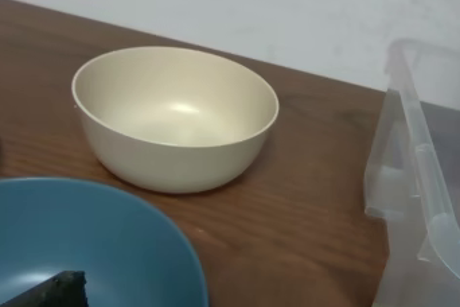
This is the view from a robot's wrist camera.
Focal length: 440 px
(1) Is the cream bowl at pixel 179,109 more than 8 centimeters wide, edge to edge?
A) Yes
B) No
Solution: A
